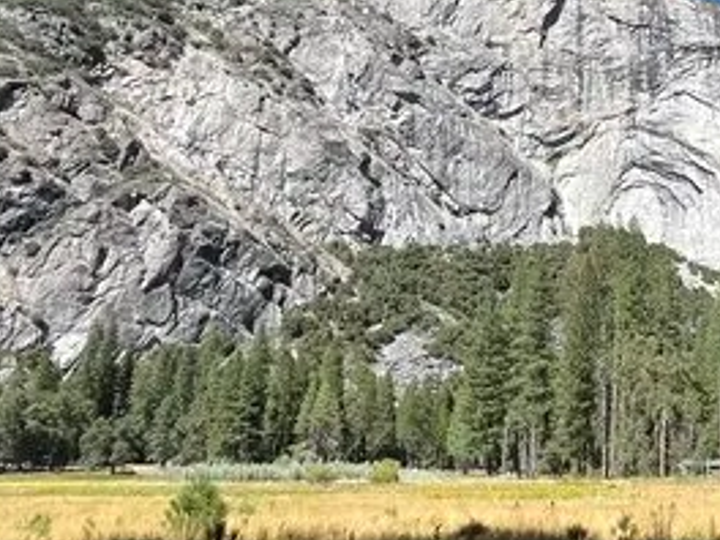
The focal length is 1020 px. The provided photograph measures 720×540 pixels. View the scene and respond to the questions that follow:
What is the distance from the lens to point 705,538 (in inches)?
450

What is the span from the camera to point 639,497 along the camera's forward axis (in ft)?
80.0

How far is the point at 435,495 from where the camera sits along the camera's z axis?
3027cm

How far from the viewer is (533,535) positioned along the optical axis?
471 inches

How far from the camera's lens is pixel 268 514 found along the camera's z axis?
2012cm

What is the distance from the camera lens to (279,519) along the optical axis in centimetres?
1807
